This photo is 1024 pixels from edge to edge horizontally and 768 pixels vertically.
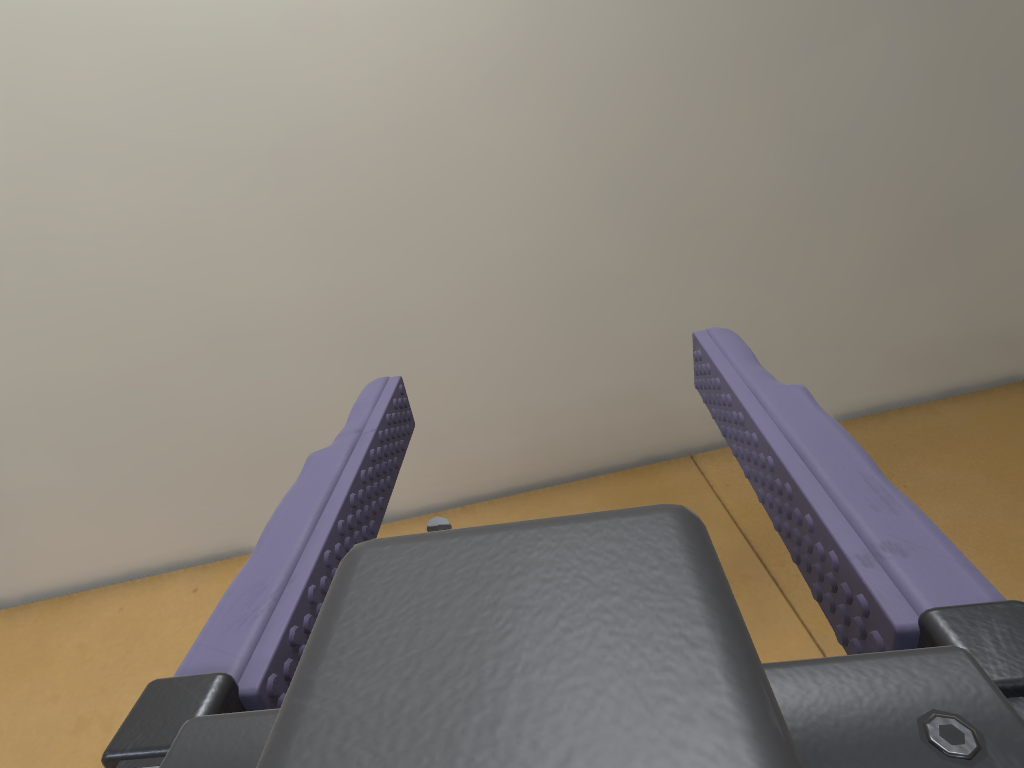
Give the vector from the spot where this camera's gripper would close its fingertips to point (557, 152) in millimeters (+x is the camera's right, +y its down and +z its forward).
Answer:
(27, -185, 309)

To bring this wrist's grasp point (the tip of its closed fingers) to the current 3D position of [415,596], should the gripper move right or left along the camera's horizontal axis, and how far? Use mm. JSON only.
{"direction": "left", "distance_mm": 17}

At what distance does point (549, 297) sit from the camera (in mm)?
553

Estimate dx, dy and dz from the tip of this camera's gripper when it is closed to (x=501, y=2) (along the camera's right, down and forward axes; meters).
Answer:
(-0.017, -0.263, 0.241)

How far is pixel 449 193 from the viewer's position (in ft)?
1.568

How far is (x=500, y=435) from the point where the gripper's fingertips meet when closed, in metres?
0.475

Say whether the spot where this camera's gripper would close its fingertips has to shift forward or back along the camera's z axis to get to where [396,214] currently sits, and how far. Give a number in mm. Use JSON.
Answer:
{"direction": "forward", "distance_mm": 310}

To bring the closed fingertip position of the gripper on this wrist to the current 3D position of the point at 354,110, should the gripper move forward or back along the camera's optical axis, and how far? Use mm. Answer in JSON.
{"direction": "forward", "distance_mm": 261}

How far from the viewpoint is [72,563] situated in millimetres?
616

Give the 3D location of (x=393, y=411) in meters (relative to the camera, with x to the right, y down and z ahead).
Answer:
(-0.031, 0.007, 0.156)

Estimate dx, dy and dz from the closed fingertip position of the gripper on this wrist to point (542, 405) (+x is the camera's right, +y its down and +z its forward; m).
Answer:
(0.022, 0.024, 0.459)

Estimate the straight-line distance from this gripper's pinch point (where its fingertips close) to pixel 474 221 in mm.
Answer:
357

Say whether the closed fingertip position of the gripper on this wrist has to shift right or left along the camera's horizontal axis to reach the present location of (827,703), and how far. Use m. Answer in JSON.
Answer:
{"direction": "right", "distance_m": 0.019}

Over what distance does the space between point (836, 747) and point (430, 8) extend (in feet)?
1.515

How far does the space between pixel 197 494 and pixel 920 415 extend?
0.831 meters

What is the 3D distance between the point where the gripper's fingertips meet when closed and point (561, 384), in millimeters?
450

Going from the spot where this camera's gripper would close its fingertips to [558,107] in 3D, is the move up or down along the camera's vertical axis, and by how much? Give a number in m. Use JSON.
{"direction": "up", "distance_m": 0.212}

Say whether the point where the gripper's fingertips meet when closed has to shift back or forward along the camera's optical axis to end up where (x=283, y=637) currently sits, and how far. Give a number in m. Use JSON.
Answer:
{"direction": "back", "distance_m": 0.081}

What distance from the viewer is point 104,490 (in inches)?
22.54
